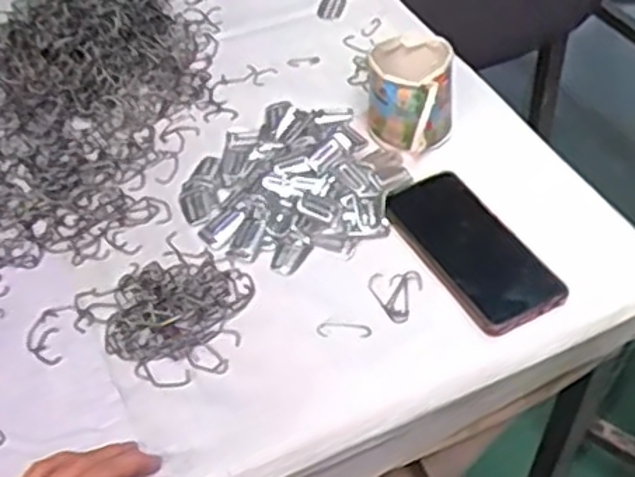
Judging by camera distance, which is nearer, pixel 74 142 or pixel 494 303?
pixel 494 303

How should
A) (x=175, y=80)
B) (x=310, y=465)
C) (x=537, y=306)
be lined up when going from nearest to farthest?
(x=310, y=465) → (x=537, y=306) → (x=175, y=80)

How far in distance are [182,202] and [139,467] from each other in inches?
10.16

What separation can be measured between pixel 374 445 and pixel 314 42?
1.468ft

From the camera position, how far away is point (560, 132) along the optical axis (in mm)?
1796

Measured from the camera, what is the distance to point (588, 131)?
70.89 inches

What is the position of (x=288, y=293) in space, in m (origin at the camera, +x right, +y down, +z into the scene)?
(-0.023, 0.044, 0.683)

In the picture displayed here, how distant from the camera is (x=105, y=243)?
0.72 m

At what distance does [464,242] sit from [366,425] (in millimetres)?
185

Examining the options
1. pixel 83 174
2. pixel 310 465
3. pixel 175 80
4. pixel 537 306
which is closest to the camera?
pixel 310 465

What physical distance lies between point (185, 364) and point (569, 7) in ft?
2.72

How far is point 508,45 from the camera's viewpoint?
121.1 centimetres

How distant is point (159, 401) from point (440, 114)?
0.36 meters

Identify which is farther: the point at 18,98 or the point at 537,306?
the point at 18,98

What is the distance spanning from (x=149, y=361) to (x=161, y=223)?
140mm

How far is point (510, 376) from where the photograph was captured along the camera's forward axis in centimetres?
65.6

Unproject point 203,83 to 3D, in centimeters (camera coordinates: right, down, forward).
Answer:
(-11.3, -15.4, 84.8)

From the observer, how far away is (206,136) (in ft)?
2.63

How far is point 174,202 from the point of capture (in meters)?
0.74

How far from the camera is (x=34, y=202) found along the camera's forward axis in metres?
0.74

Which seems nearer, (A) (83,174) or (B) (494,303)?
(B) (494,303)

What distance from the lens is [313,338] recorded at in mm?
654

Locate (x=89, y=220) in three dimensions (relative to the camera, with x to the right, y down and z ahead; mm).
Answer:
(-196, -15, 730)
